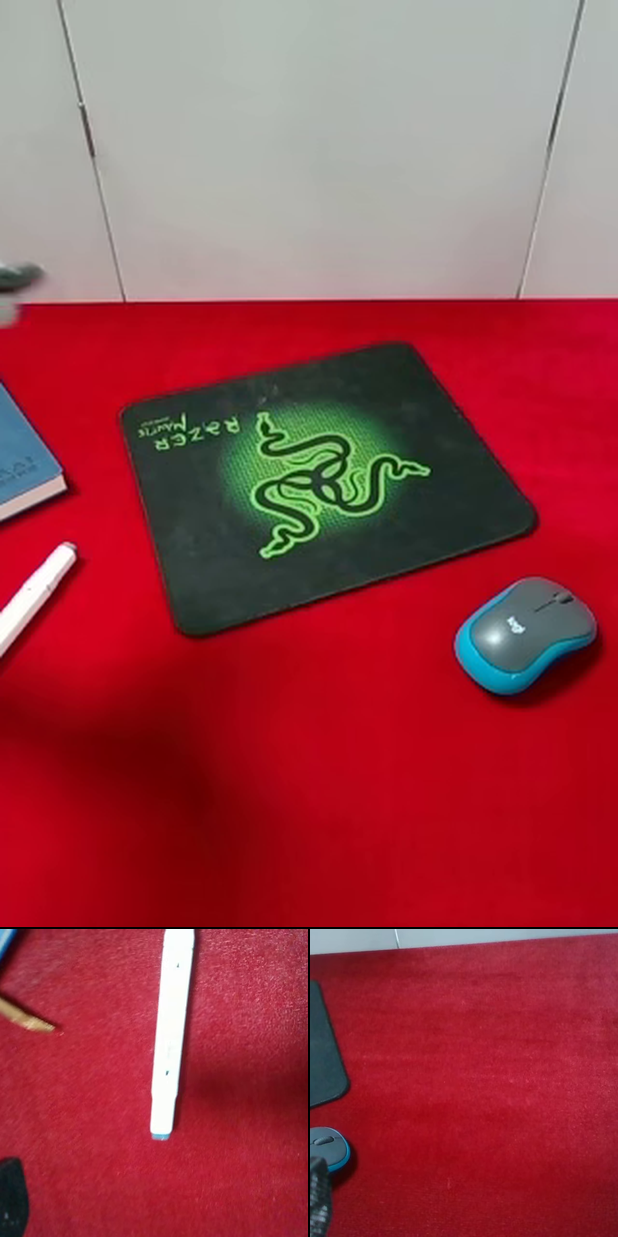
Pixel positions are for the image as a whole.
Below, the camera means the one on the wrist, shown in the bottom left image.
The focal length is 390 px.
**Question:** Distance of the pen at pixel (169, 1032) from the lens?
A) 23.1 cm
B) 32.4 cm
C) 45.5 cm
D) 63.9 cm
**Answer:** A

**Question:** How far away from the viewer does pixel (110, 965) sit?
A) 10.6 cm
B) 22.6 cm
**Answer:** B

**Question:** What's the 3D distance the pen at pixel (169, 1032) to the orange ribbon bookmark at pixel (17, 1015)?
A) 13.5 cm
B) 8.6 cm
C) 21.1 cm
D) 5.5 cm
**Answer:** B

**Question:** How far off is the orange ribbon bookmark at pixel (17, 1015) from whoever took this picture?
A) 10.7 cm
B) 46.7 cm
C) 22.4 cm
**Answer:** C

